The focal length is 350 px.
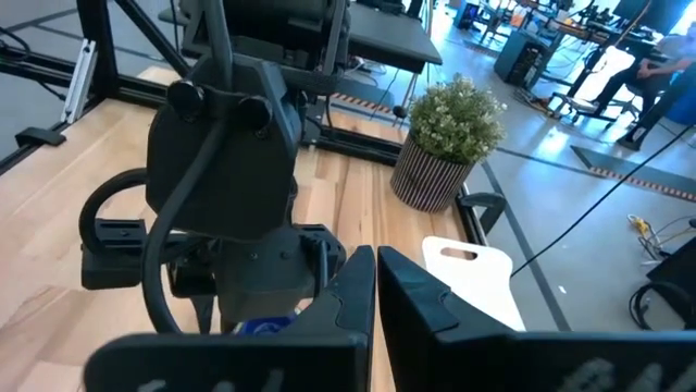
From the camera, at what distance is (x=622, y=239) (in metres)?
2.47

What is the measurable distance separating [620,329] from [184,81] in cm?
233.1

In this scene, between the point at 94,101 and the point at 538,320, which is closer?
the point at 94,101

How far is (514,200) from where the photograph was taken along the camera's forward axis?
97.64 inches

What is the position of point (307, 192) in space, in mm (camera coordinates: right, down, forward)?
(-68, -12, 630)

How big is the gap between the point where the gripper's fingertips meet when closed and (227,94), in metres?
0.09

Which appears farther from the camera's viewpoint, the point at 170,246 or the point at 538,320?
the point at 538,320

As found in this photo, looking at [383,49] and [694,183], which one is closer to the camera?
[383,49]

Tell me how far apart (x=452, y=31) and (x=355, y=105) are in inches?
130.94

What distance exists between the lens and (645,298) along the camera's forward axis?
1.98 metres

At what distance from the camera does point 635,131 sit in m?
3.92

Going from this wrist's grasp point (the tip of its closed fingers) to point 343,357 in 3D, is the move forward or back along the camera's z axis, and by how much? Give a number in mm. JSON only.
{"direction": "back", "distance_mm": 74}

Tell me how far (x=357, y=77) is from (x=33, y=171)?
122.88 inches

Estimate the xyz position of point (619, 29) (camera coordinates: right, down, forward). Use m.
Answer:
(2.859, -1.762, 3.659)

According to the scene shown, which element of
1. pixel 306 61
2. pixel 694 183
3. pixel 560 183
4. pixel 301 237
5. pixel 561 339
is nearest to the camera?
pixel 561 339

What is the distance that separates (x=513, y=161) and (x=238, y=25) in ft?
10.29

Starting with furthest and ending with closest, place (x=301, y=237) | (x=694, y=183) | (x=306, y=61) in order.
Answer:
(x=694, y=183) → (x=301, y=237) → (x=306, y=61)

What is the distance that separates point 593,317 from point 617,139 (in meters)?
3.20

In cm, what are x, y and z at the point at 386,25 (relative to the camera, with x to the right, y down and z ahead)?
(13.1, -55.2, 112.3)

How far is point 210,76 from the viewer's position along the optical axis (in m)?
0.14

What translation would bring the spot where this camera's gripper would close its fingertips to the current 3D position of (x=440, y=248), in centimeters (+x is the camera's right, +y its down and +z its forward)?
(12.4, 5.1, 38.9)

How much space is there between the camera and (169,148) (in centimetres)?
14.1

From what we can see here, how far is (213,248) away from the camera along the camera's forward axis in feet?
0.72

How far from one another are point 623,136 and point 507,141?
1854mm

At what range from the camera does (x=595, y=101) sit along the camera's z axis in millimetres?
4203

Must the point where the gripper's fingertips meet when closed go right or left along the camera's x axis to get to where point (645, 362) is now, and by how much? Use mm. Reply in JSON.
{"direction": "right", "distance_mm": 20}

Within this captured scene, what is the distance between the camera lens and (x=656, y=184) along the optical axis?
11.035 feet
